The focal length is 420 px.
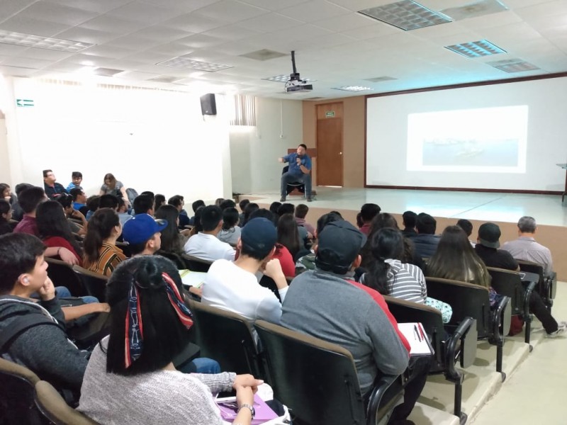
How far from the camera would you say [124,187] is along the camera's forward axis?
873cm

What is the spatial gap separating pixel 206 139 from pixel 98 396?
1003 cm

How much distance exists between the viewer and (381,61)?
7055 mm

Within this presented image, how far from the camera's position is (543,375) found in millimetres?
2615

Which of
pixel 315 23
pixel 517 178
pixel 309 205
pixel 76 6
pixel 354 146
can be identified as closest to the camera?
pixel 76 6

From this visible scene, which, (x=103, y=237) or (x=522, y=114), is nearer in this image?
(x=103, y=237)

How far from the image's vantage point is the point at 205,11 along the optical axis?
435 centimetres

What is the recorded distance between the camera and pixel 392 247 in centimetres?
206

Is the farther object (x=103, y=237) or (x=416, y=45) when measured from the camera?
(x=416, y=45)

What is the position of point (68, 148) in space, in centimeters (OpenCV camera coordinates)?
(-420, -125, 811)

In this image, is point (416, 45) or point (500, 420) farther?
point (416, 45)

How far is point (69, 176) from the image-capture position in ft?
26.7

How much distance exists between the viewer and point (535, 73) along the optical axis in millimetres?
8422

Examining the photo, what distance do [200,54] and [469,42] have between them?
3.87 metres

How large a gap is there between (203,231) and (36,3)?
9.45ft

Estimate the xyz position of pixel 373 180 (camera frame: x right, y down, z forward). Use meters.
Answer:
(2.50, -0.87, 11.47)

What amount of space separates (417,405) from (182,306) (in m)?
1.61

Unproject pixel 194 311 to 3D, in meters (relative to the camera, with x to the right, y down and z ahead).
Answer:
(-0.37, 0.42, 1.75)

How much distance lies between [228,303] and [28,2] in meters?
3.88

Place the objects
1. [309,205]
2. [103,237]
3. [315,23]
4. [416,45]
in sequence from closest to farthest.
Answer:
[103,237] → [315,23] → [416,45] → [309,205]

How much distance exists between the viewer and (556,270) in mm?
4922

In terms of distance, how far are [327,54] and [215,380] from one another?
6044 mm

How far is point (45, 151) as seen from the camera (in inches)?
307
